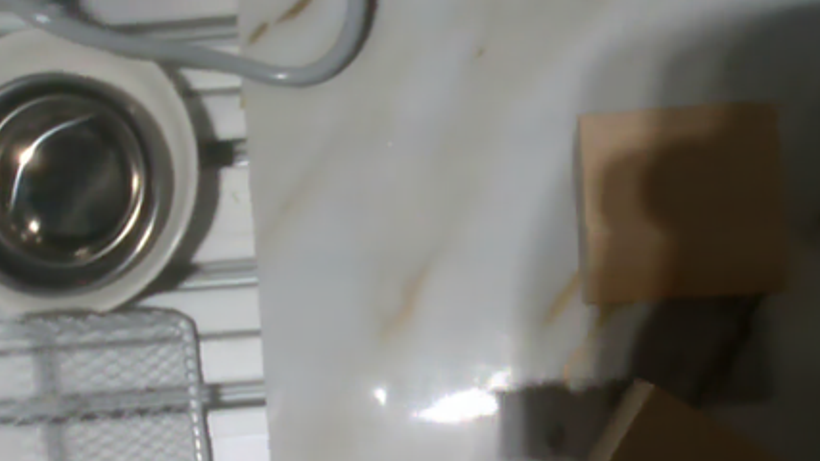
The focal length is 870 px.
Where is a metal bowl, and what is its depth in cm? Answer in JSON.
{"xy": [58, 169], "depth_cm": 31.7}
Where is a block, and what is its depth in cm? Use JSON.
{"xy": [682, 164], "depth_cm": 26.4}
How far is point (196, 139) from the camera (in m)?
0.330
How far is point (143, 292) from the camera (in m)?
0.331
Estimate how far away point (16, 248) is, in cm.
31.4
